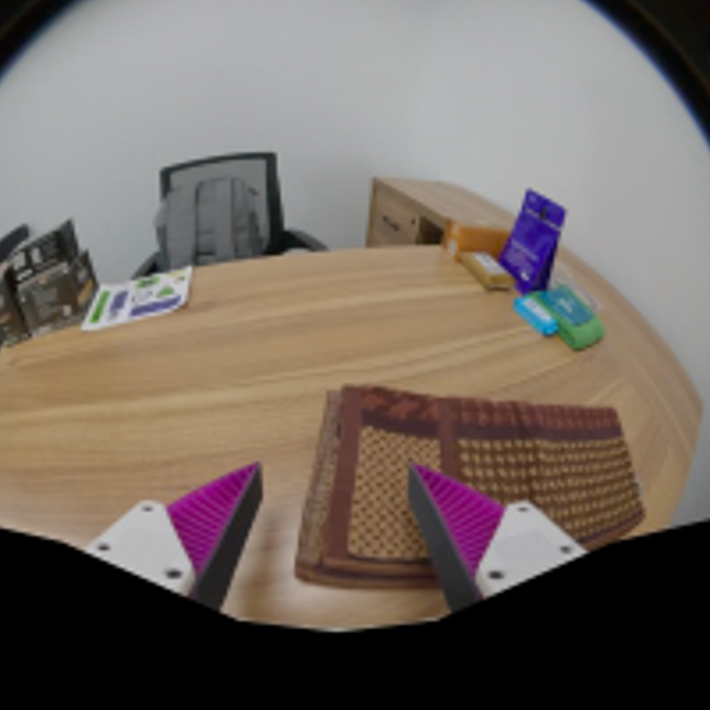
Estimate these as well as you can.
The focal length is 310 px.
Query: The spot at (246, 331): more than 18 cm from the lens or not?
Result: Yes
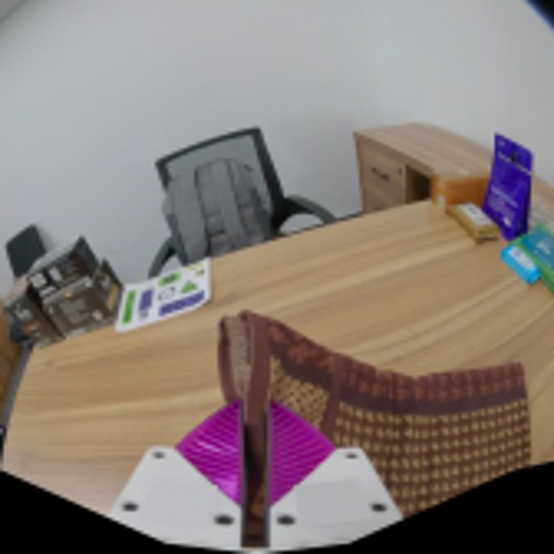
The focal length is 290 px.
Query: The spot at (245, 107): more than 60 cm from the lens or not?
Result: Yes
